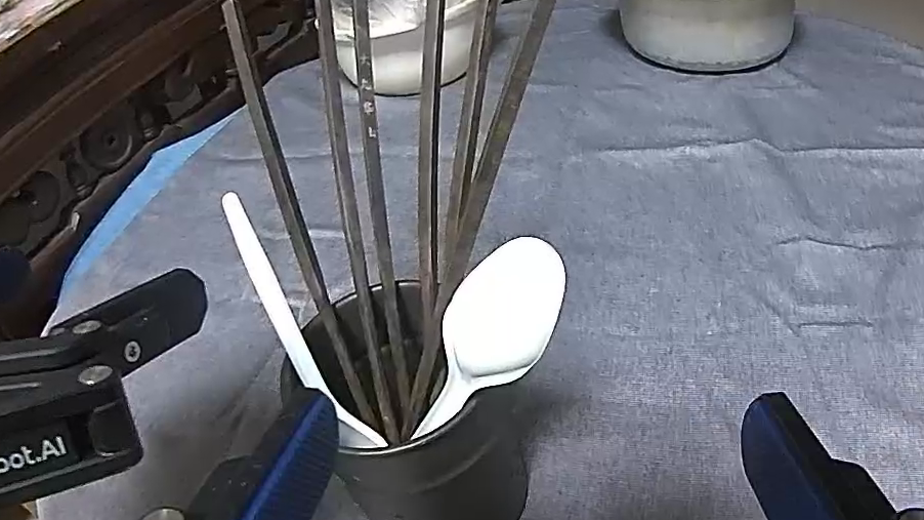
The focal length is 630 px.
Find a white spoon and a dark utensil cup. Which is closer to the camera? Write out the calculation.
White spoon: pixel (503, 309), depth ≈ 17.9 cm
Dark utensil cup: pixel (447, 494), depth ≈ 21.1 cm
Comparison: 17.9 < 21.1
Closer: white spoon
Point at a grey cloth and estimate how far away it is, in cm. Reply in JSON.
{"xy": [828, 226], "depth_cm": 38.7}
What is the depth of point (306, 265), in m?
0.233
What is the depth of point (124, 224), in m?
0.491
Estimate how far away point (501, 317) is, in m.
0.179
